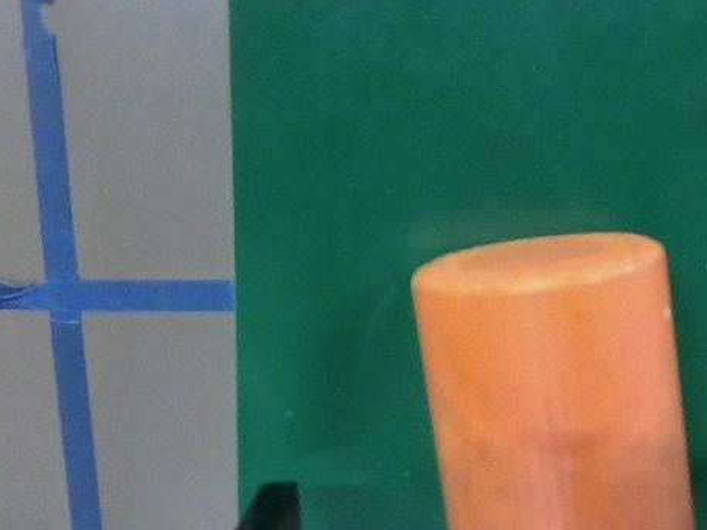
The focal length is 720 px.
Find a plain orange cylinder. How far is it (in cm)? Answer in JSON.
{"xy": [560, 404], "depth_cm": 12.4}
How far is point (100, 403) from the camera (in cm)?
22.9
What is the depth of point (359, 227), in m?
0.149
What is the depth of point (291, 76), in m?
0.144
